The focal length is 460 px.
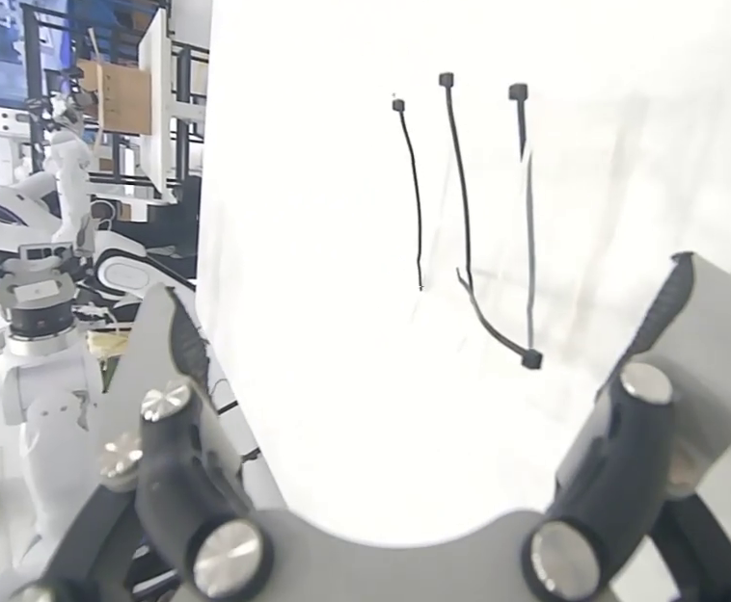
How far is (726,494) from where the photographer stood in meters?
0.116

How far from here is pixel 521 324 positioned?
0.577 feet

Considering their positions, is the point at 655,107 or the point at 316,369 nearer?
the point at 655,107

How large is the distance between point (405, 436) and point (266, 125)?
34.0cm

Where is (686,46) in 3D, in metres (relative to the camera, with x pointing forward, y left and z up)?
(0.112, -0.097, 0.076)

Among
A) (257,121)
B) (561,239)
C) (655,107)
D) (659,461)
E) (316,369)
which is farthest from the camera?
(257,121)

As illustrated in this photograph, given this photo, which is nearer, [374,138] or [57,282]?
[374,138]

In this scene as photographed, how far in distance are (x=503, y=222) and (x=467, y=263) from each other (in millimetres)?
25

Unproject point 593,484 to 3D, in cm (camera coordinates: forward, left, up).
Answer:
(5.9, -3.2, -2.5)

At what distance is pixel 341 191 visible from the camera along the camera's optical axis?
308 millimetres

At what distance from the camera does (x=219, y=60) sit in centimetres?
60.9

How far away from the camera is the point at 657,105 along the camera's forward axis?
0.121 metres

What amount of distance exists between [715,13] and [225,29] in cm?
61.3

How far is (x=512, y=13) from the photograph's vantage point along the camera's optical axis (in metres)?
0.165

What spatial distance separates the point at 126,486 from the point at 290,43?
39.7 cm

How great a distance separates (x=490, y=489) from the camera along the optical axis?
7.72 inches

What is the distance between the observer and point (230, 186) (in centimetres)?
57.0

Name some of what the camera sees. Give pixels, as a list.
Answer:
- curved zip tie (497, 334)
